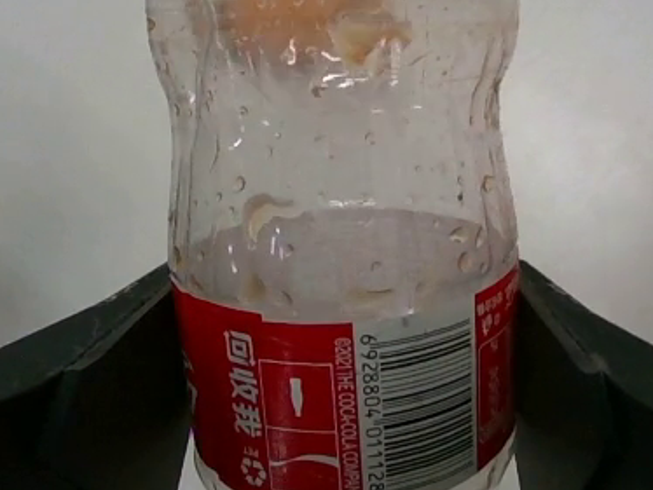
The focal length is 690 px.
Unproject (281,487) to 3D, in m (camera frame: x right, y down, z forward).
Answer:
(-0.007, 0.037, 0.107)

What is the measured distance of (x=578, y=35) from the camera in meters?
0.39

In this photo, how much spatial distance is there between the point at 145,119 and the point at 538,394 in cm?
40.1

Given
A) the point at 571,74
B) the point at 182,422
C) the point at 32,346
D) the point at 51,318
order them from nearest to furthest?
1. the point at 32,346
2. the point at 182,422
3. the point at 571,74
4. the point at 51,318

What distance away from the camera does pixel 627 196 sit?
0.38 meters

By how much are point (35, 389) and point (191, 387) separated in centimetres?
4.5

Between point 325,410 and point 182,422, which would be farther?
point 182,422

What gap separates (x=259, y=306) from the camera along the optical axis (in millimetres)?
101

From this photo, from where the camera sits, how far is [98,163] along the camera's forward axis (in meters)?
0.47

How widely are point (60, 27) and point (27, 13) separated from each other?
3.1 centimetres

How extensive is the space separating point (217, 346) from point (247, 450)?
17 mm

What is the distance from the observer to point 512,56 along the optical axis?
400 millimetres

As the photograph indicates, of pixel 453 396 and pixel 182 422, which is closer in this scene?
pixel 453 396

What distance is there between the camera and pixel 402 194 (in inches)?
4.08

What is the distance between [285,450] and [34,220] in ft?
1.39

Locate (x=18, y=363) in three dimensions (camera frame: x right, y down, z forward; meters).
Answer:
(-0.038, 0.015, 0.090)

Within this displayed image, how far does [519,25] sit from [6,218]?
365 mm

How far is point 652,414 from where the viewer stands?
2.54 inches

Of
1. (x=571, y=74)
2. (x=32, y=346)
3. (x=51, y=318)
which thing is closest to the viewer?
(x=32, y=346)

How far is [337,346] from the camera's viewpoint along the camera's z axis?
0.324 ft

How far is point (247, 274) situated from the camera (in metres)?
0.10

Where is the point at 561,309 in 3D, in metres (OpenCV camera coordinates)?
(0.038, 0.010, 0.109)
